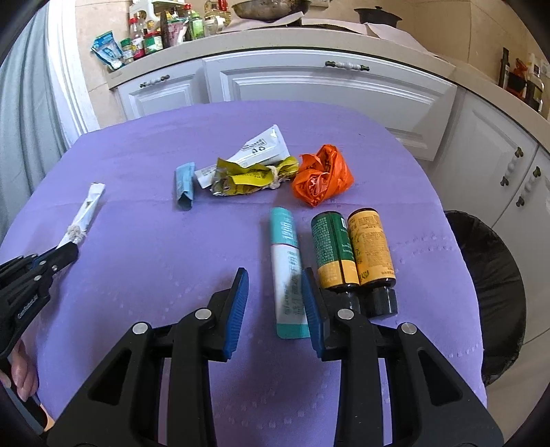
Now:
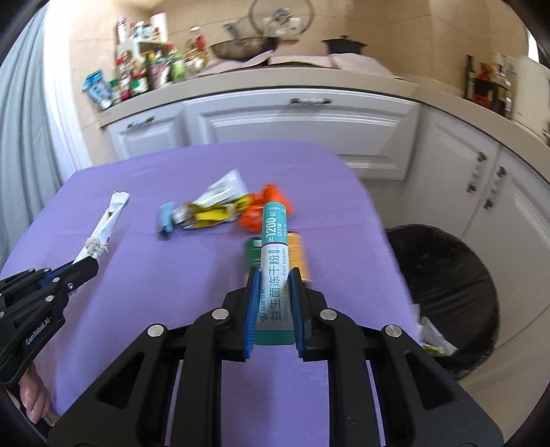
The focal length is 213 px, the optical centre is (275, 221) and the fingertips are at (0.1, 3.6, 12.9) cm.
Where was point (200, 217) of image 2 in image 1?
[234, 181]
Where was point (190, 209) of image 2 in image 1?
[220, 170]
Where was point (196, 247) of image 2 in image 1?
[227, 219]
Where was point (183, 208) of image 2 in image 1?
[210, 169]
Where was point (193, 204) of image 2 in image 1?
[227, 163]
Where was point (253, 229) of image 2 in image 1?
[307, 199]
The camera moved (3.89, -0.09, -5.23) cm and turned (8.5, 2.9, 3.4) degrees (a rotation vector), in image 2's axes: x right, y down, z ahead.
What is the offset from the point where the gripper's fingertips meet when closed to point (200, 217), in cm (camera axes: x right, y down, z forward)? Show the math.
In image 1: (234, 181)
Lens distortion: too large to triangulate
Estimated depth ~ 21.3 cm
Right of the camera ~ -7.9 cm
Down from the camera ~ -0.4 cm
From the fingertips = (right, down, depth) - fingertips = (-7.9, -0.4, 21.3) - (0.1, 3.6, 12.9) = (-8.0, -4.0, 8.4) cm
Between the fingers? no
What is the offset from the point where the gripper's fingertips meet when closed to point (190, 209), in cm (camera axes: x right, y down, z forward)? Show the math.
In image 1: (220, 170)
Lens distortion: too large to triangulate
Estimated depth ~ 22.2 cm
Right of the camera ~ -9.5 cm
Down from the camera ~ -1.3 cm
From the fingertips = (right, down, depth) - fingertips = (-9.5, -1.3, 22.2) - (0.1, 3.6, 12.9) = (-9.6, -4.9, 9.3) cm
Between the fingers? no
